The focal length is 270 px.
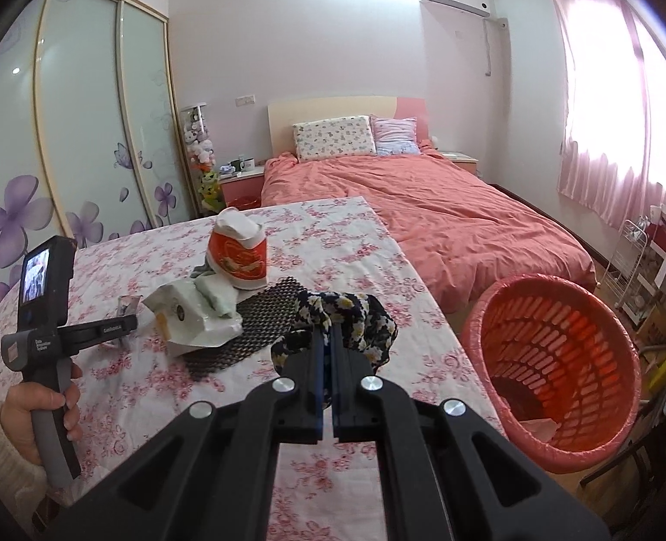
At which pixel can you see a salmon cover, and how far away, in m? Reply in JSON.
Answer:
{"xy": [437, 211], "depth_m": 1.123}

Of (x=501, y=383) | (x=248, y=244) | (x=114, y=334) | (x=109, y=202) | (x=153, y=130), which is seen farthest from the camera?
(x=153, y=130)

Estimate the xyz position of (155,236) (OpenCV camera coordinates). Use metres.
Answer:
(-0.391, -0.075, 0.491)

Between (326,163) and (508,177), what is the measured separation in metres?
2.21

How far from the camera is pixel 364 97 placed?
2054 millimetres

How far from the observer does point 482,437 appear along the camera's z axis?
0.05 meters

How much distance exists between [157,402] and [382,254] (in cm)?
32.7

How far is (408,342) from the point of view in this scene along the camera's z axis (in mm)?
238

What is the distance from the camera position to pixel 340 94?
207.7cm

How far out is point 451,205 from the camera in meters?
1.15

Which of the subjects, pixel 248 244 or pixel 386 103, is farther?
pixel 386 103

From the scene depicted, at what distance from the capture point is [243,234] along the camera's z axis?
0.841ft

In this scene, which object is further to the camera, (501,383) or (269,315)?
(501,383)

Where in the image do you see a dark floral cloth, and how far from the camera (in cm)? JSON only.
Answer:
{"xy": [349, 319], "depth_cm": 12.8}

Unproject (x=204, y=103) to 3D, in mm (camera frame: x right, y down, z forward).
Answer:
(-1179, -1552, 1891)

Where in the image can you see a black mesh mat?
(251,328)

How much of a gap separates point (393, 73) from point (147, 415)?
2828 mm

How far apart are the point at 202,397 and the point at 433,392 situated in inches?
7.74

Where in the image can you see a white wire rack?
[630,263]

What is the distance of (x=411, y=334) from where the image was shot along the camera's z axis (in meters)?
0.25

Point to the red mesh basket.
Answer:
(557, 371)

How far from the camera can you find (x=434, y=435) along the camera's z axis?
0.202ft
